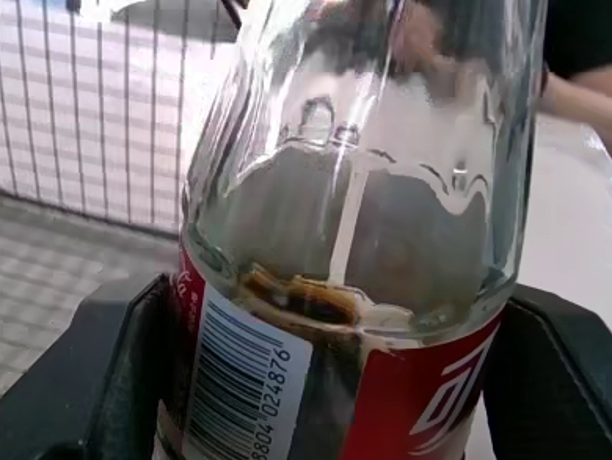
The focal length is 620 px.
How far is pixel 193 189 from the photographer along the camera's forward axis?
0.08 metres

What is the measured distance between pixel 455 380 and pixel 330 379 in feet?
0.05

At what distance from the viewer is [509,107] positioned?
75 mm

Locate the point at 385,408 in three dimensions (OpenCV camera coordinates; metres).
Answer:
(0.009, 0.021, 0.072)

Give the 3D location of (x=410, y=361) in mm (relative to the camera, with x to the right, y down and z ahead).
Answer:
(12, 15, 71)

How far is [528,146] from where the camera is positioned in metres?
0.08

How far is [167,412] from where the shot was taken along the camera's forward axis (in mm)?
86

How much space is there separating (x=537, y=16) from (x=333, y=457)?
0.06 m

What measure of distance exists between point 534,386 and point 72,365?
5.6cm

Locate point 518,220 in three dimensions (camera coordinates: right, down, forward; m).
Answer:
(0.026, -0.001, 0.078)

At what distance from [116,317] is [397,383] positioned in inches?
1.41

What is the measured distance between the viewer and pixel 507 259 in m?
0.08

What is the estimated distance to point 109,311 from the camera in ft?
0.26

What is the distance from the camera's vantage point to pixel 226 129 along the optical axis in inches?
3.06

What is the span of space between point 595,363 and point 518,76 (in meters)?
0.04

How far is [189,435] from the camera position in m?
0.08

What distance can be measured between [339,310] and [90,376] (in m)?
0.03

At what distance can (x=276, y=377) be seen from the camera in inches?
2.79
